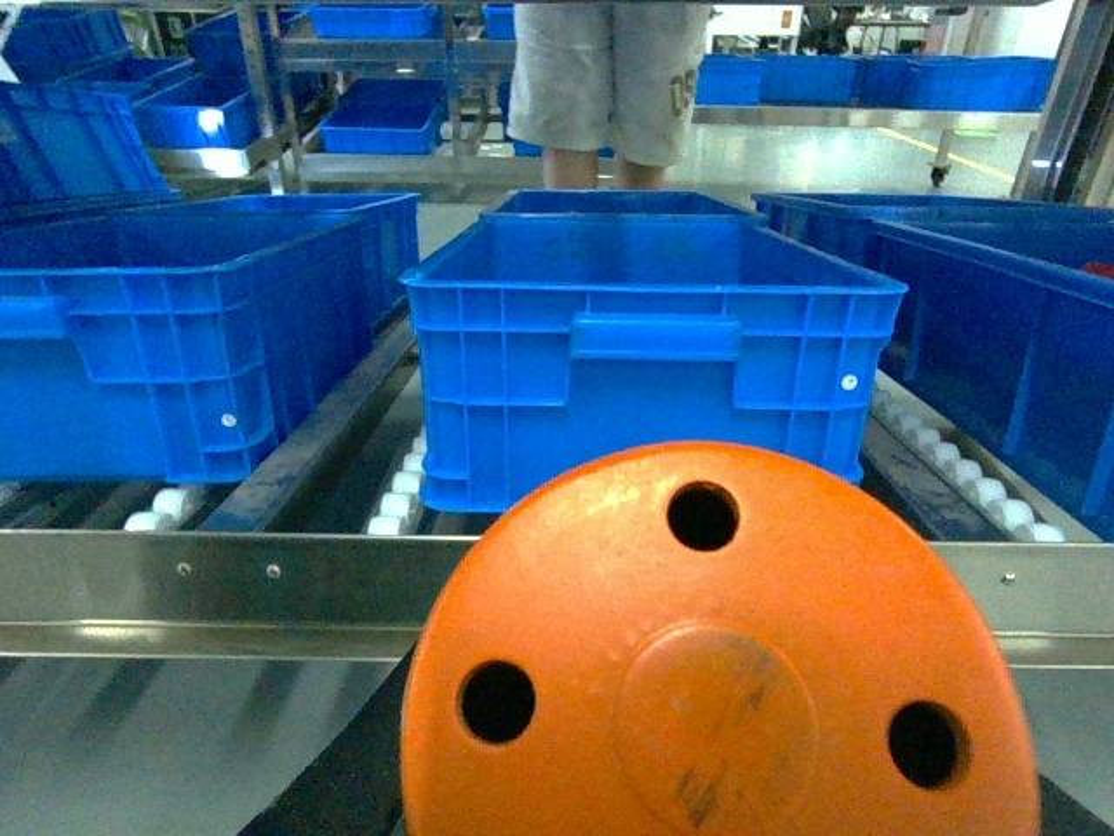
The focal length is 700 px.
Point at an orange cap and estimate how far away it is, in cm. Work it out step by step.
Position in the image: (718, 662)
Edge pixels: (420, 639), (994, 639)
Span in the image = 994 - 420 = 574 px
Physical span ≈ 5.9 cm
Distance = focal length · physical span / span in the image = 700 · 5.9 / 574 = 7.2 cm
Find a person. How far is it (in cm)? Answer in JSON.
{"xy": [610, 79], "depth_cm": 146.4}
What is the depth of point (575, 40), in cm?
138.7
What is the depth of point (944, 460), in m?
0.627
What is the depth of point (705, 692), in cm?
6.8
